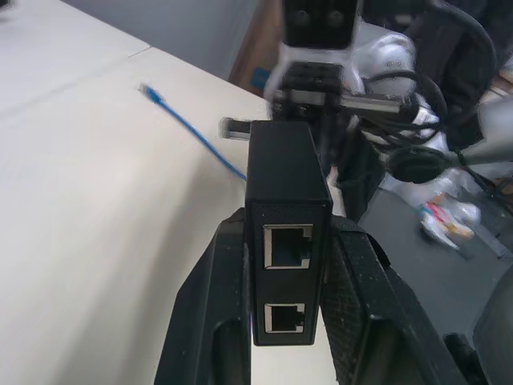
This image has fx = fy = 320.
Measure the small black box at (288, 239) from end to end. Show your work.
Actual size: about 7.4 cm
Endpoints: (288, 122), (288, 344)
Size in pixels = 344 - 122 = 222 px
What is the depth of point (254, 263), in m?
0.081
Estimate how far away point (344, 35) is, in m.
0.179
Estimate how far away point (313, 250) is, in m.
0.079
